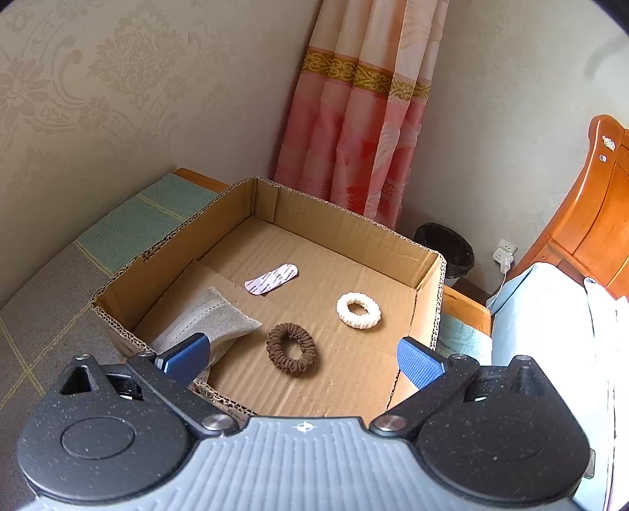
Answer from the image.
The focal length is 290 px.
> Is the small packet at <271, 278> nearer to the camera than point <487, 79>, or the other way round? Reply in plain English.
For point <487, 79> versus the small packet at <271, 278>, closer to the camera is the small packet at <271, 278>.
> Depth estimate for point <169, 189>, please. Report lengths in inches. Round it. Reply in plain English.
Point <169, 189> sits 16 in from the camera.
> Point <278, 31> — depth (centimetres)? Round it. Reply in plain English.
The distance from the camera to point <278, 31> is 47 cm.
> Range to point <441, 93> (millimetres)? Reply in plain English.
The depth of point <441, 93> is 805 mm.
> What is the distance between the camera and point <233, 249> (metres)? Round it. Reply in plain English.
From the lens, point <233, 249> is about 0.34 m away.
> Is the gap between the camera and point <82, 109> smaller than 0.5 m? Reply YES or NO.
YES
